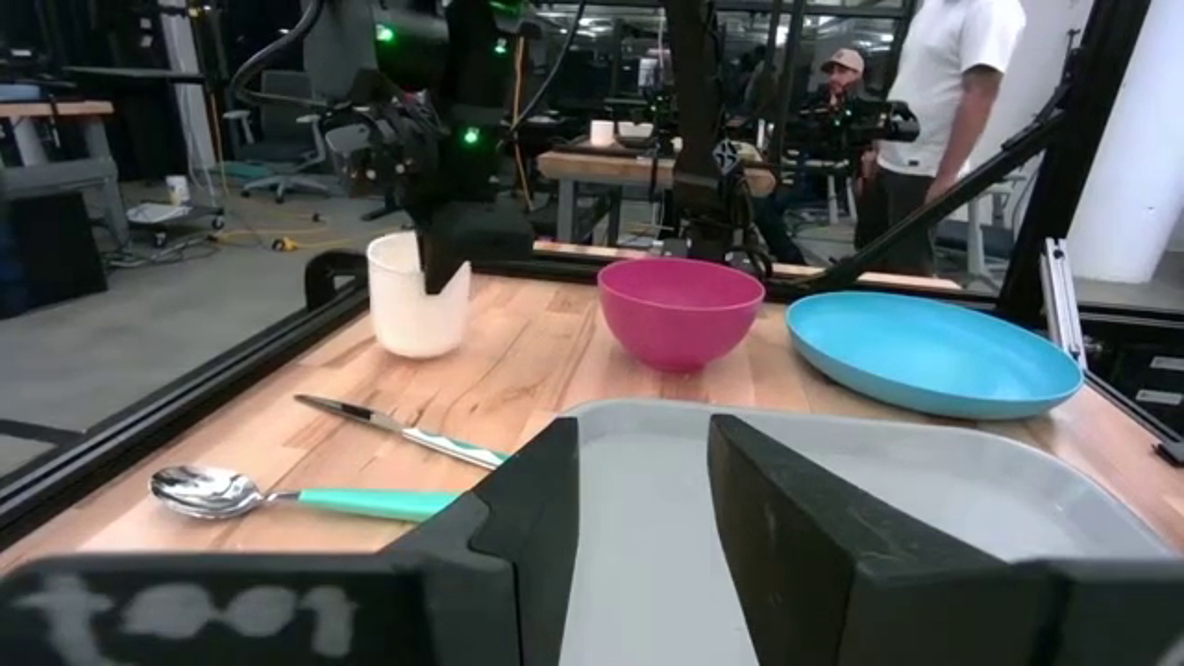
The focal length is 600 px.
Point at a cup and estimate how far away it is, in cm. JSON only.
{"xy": [420, 320], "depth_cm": 50.5}
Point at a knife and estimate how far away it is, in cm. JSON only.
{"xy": [478, 456], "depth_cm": 39.2}
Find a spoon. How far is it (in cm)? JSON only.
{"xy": [211, 493], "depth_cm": 32.9}
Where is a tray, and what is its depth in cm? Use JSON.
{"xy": [972, 481], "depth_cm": 40.1}
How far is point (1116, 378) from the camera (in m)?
0.71
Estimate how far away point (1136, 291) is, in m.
3.31
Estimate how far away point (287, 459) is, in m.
0.39
